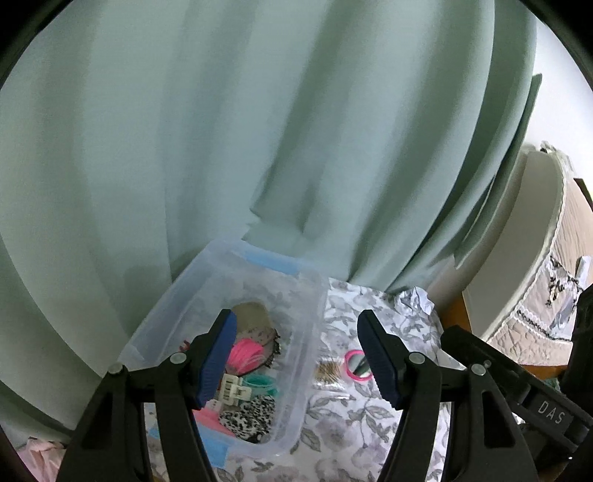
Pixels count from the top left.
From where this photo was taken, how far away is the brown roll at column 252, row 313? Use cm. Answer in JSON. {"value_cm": 37.6}
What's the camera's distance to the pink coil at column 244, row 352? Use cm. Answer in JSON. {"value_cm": 33.4}
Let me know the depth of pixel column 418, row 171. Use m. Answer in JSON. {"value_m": 0.366}
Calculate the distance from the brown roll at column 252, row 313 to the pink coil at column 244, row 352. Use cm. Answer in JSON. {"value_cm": 7.0}
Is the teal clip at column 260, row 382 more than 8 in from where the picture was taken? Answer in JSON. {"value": true}
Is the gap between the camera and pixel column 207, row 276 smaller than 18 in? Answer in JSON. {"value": true}
